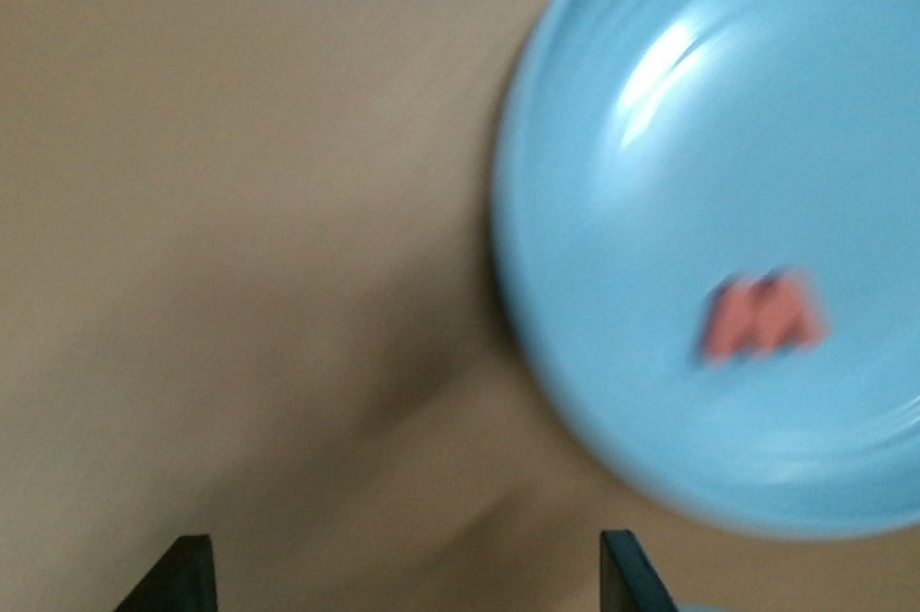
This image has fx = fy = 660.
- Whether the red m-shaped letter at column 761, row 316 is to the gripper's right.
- Yes.
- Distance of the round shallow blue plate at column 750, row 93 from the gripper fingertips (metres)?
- About 0.161 metres.
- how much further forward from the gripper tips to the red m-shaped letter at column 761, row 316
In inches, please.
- About 1.5 inches.
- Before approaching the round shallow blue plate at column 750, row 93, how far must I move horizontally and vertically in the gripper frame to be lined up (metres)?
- 0.100 metres right, then 0.118 metres up.
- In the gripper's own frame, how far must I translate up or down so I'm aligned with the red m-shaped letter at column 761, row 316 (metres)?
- 0.052 metres up.
